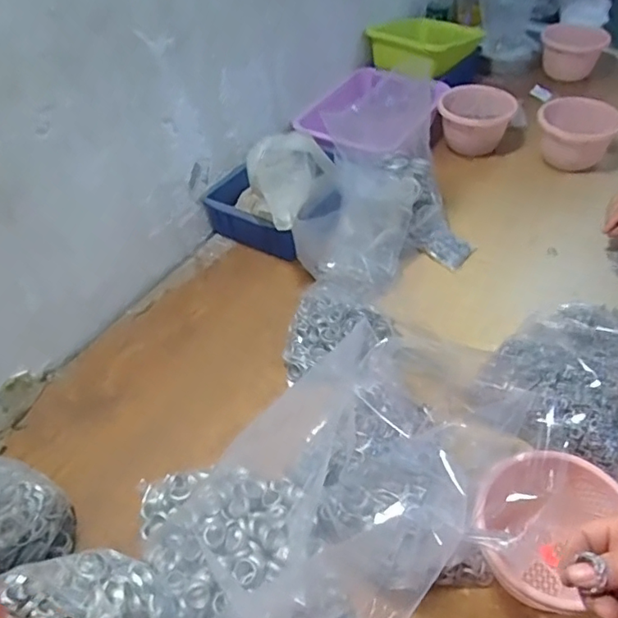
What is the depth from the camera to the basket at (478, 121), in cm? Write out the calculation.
Edges: (437, 108), (518, 108)
Actual size across the view ≈ 15.7 cm
Apparent size = 518 - 437 = 81 px
Focal length ≈ 540 px
Distance = focal length * actual size / apparent size = 540 * 15.7 / 81 = 104.7 cm
